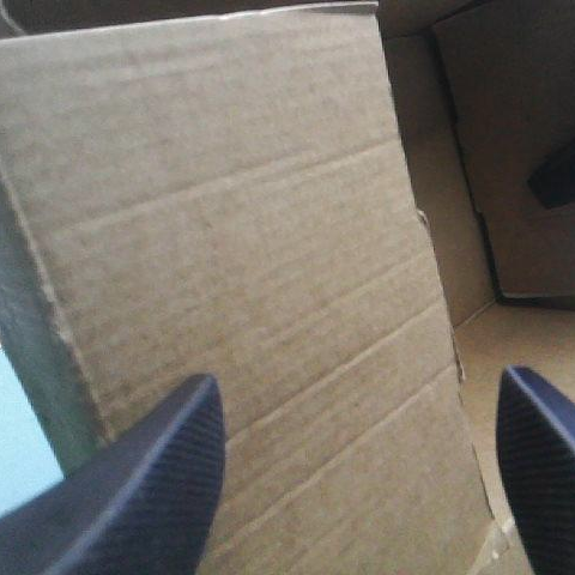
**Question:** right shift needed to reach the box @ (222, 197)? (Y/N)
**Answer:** N

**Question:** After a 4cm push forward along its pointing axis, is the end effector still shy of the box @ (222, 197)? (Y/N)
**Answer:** N

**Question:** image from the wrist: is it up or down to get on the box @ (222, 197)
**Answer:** up

